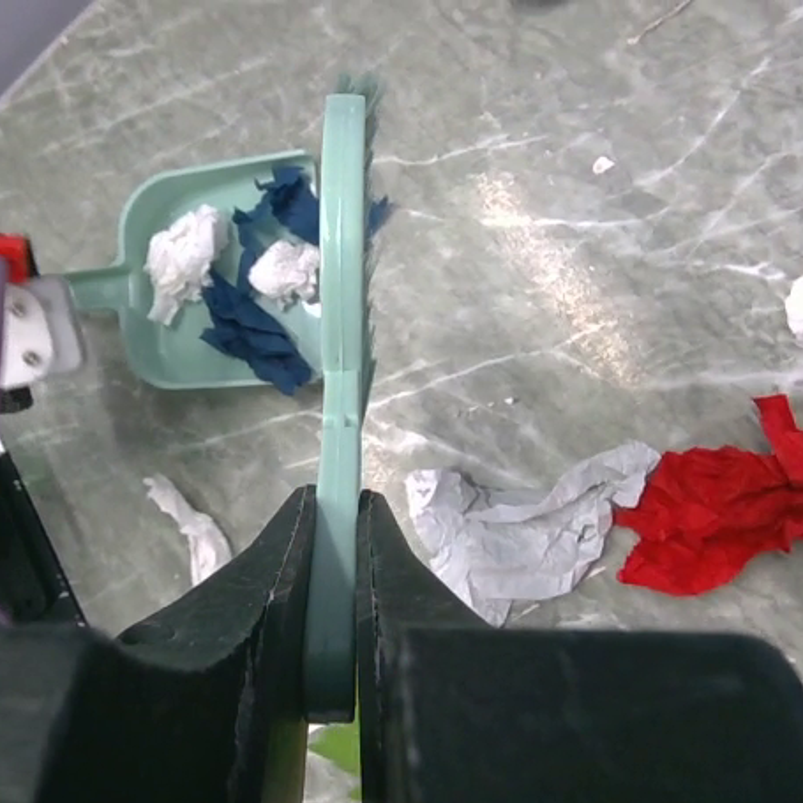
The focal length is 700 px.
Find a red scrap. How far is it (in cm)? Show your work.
Location: (722, 507)
Edges: (688, 450), (751, 556)
Size in pixels = √((751 − 688)² + (556 − 450)²) = 123 px
Real size ≈ 5.6 cm
Depth = focal length × real size ÷ size in pixels = 700 × 5.6 ÷ 123 = 31.9 cm
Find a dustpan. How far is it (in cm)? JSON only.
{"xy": [168, 357], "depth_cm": 46.1}
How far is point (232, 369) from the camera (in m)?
0.44
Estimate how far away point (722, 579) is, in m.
0.32
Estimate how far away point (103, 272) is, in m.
0.46
